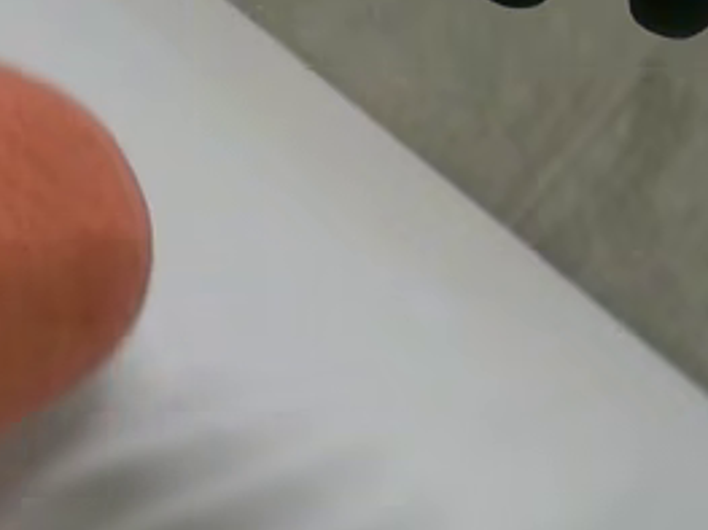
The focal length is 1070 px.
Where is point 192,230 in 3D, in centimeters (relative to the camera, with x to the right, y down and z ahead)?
(-6.3, -1.4, 41.2)

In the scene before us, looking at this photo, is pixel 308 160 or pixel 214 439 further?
pixel 308 160

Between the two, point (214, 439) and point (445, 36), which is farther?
point (445, 36)

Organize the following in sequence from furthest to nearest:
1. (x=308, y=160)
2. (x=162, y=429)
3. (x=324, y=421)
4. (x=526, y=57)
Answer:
1. (x=526, y=57)
2. (x=308, y=160)
3. (x=324, y=421)
4. (x=162, y=429)

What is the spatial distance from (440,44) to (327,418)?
0.407 metres

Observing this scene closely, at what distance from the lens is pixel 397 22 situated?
71.9cm

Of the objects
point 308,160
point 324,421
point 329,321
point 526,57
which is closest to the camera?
point 324,421

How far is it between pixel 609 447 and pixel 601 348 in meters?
0.124

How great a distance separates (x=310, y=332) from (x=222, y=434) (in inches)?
3.71

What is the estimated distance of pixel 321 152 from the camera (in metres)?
0.595

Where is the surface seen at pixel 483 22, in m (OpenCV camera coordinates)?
(0.077, -0.148, 0.692)

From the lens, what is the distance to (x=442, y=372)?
43.6 centimetres

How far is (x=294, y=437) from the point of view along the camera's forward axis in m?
0.331

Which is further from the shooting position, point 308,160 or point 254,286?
point 308,160

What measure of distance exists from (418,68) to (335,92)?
0.192 ft

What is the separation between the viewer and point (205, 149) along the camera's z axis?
0.493 metres

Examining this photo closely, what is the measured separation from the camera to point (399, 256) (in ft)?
1.710

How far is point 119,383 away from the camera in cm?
30.1

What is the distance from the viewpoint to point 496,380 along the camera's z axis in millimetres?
463

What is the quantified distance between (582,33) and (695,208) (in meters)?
0.122

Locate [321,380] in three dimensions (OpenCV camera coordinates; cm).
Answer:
(-1.2, 4.0, 37.1)

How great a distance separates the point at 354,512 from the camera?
1.033 ft

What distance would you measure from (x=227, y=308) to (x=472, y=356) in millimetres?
137
